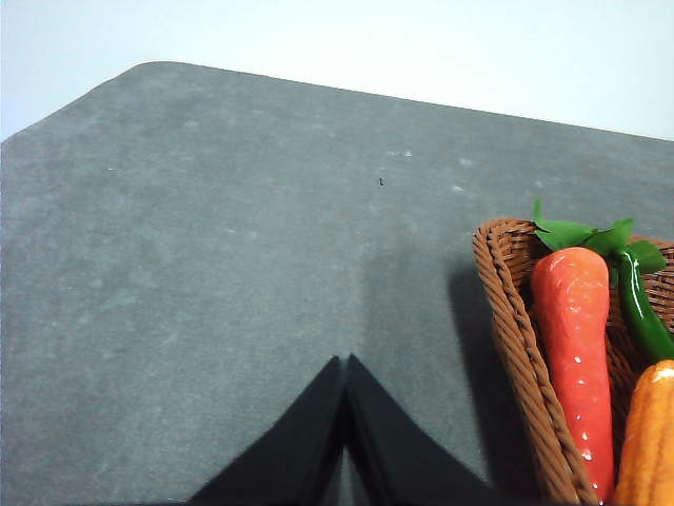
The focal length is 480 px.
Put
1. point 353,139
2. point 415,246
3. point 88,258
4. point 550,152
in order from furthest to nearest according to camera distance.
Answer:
1. point 550,152
2. point 353,139
3. point 415,246
4. point 88,258

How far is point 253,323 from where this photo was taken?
0.981 feet

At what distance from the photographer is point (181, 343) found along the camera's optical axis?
0.910 feet

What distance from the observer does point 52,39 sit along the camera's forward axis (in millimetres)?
710

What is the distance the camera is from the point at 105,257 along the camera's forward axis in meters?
0.33

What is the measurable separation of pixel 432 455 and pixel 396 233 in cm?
33.6

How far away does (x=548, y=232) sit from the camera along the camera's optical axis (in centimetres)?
30.0

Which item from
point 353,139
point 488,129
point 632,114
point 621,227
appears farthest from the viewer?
point 632,114

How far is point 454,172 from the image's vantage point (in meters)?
0.53

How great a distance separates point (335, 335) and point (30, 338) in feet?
0.56

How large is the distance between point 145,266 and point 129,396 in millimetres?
109

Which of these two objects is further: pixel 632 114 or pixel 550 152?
pixel 632 114

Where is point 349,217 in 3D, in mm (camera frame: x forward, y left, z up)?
(419, 1, 30)

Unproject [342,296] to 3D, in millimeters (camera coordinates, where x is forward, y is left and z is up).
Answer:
(332, 5, -31)

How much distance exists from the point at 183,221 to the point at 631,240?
32.0 centimetres

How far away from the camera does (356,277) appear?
1.153 ft

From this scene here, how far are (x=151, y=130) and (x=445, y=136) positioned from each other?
35.2 centimetres

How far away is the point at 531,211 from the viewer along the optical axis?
47.7 cm

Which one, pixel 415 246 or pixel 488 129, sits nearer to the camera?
pixel 415 246

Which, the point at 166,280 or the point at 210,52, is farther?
the point at 210,52

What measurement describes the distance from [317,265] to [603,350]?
0.19m

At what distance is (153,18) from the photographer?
686mm

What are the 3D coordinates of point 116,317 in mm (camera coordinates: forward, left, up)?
(286, 139, -39)
